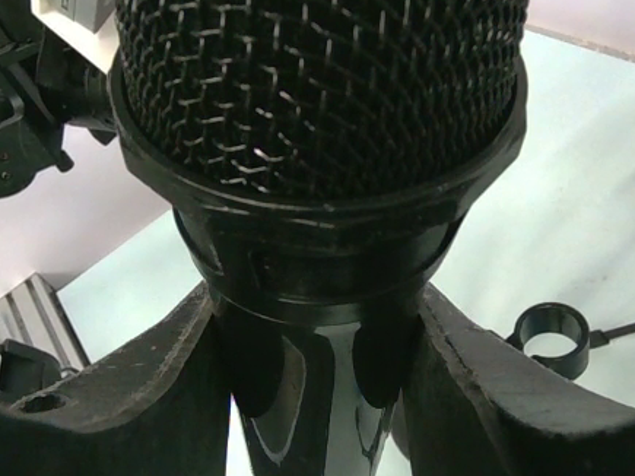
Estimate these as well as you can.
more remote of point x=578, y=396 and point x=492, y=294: point x=492, y=294
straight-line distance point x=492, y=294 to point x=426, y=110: 55.4 centimetres
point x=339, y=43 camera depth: 6.4 centimetres
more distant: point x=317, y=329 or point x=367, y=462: point x=367, y=462
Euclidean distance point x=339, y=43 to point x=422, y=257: 3.5 centimetres
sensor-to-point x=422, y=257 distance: 8.7 centimetres
